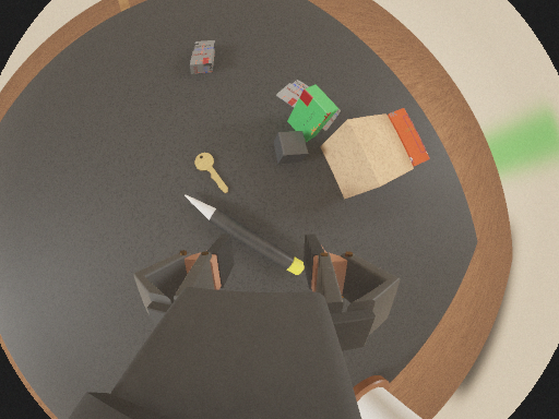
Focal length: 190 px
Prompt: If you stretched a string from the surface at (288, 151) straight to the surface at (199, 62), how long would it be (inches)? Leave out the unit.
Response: 7.3

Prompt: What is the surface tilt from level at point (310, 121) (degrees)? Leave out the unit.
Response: 90

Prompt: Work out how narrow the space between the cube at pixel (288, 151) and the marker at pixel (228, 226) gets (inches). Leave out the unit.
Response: 3.2

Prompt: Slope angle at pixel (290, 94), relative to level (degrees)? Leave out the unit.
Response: 0

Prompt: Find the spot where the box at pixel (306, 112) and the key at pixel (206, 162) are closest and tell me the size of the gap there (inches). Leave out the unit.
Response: 4.1

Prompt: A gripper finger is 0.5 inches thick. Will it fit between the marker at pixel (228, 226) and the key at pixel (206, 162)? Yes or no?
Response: Yes

